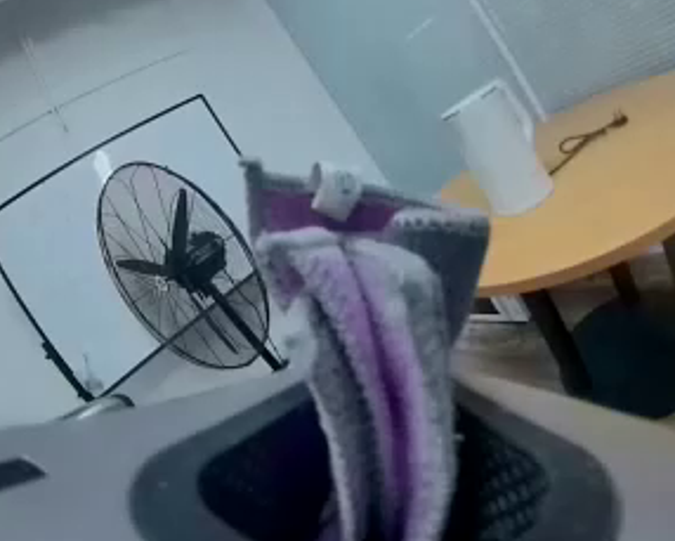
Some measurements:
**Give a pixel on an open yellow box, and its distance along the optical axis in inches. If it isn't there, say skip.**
skip

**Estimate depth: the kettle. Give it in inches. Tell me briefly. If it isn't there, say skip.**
Depth: 23.9 in.

